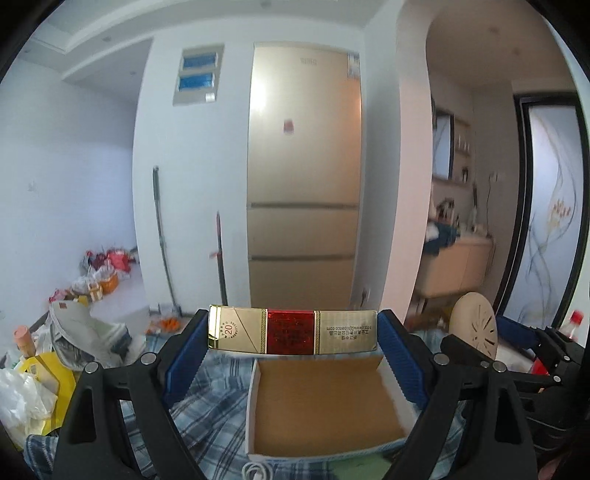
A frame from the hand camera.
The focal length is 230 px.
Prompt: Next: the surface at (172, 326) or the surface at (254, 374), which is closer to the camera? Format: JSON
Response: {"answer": "surface at (254, 374)"}

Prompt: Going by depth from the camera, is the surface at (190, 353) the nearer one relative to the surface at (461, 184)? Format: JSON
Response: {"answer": true}

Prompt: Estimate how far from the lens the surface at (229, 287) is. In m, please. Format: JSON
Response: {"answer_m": 1.62}

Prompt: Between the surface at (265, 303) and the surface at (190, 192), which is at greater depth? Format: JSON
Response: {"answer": "surface at (190, 192)"}

